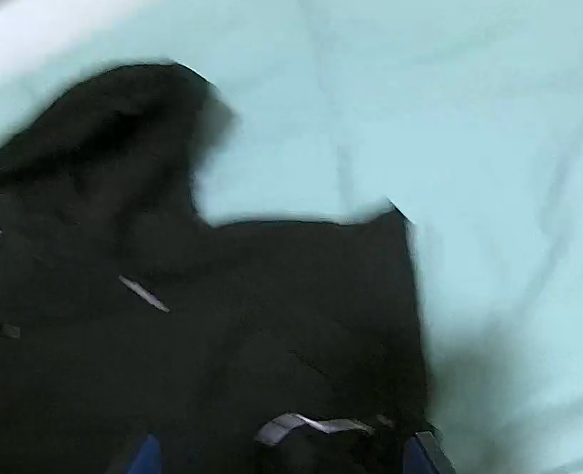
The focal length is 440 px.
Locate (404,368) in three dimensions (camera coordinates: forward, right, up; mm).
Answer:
(191, 52, -59)

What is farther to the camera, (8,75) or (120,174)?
(8,75)

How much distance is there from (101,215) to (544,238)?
0.992ft

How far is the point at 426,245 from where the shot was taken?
0.885ft

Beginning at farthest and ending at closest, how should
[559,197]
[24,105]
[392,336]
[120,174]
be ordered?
[24,105] → [120,174] → [559,197] → [392,336]

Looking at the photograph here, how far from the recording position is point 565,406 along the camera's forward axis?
188mm

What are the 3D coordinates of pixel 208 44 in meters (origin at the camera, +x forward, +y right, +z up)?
(0.444, -0.087, 0.214)

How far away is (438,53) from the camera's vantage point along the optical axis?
354 mm

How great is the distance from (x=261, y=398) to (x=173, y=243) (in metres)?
0.124

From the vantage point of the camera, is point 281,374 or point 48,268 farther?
point 48,268

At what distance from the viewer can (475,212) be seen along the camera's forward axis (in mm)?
269

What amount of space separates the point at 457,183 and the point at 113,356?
245mm

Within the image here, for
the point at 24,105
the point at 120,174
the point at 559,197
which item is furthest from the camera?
the point at 24,105

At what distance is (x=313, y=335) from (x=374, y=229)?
7.0cm

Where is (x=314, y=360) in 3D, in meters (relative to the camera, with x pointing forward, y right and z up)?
(0.204, 0.011, -0.059)

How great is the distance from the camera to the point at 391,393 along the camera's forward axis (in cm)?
18.5

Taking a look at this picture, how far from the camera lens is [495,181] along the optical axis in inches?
10.84

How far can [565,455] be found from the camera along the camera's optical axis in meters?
0.172

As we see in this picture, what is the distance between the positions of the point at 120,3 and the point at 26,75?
6.76 inches

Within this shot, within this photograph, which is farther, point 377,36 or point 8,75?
point 8,75

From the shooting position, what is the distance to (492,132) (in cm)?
29.6

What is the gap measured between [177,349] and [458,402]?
0.510 ft

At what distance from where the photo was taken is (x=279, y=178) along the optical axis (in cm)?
32.7
